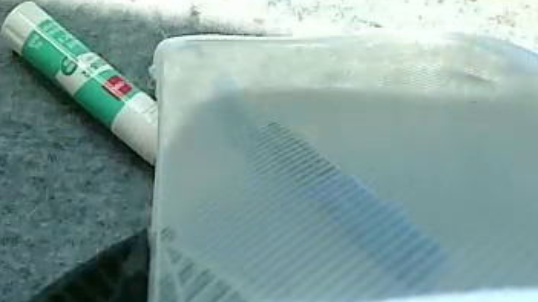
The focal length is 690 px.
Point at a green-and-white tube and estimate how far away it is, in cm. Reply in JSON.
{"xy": [82, 77], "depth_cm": 26.1}
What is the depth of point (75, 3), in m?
0.29
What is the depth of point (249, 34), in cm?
28.0
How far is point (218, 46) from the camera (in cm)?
27.3
